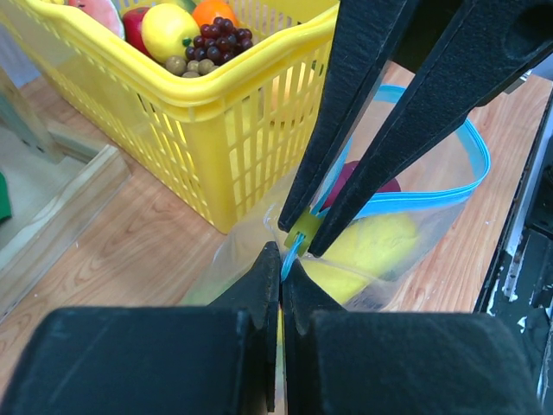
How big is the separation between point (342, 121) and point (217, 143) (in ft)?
0.522

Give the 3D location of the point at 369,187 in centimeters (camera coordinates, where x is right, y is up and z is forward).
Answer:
(2.4, 0.7, 9.4)

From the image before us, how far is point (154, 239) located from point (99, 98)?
0.527 feet

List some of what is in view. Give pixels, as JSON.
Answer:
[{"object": "zip-top bag", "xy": [432, 226]}, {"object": "zipper", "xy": [415, 201]}]

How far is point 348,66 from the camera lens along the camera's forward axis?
0.082m

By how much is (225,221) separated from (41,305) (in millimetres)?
209

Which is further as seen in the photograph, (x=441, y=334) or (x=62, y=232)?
(x=62, y=232)

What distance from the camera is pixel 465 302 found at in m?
0.370

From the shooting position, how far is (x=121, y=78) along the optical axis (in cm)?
20.7

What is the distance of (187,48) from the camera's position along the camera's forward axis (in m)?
0.469

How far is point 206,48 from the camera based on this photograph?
1.528ft

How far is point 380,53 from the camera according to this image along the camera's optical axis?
79mm

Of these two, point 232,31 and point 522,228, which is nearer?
point 522,228

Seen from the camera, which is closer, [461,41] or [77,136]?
[461,41]

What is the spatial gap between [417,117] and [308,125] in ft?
0.915

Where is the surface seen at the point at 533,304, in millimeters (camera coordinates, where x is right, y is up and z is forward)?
(280, -105, 371)

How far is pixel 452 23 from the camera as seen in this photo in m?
0.070

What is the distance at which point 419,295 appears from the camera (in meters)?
0.372
